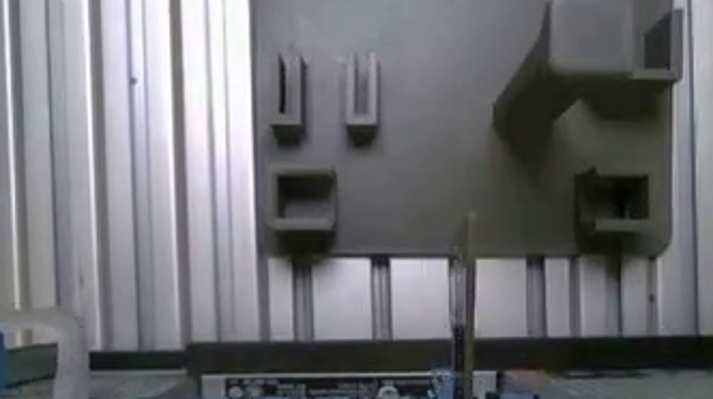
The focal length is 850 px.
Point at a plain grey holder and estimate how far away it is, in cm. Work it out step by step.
Location: (471, 26)
Opposite edges: (254, 31), (681, 31)
Size in the image = 681 - 254 = 427 px
Real size: about 20.3 cm
Depth = focal length * real size / size in the image = 850 * 20.3 / 427 = 40.4 cm
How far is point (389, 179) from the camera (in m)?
0.421
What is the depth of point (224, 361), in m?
0.410
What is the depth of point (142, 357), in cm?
41.7
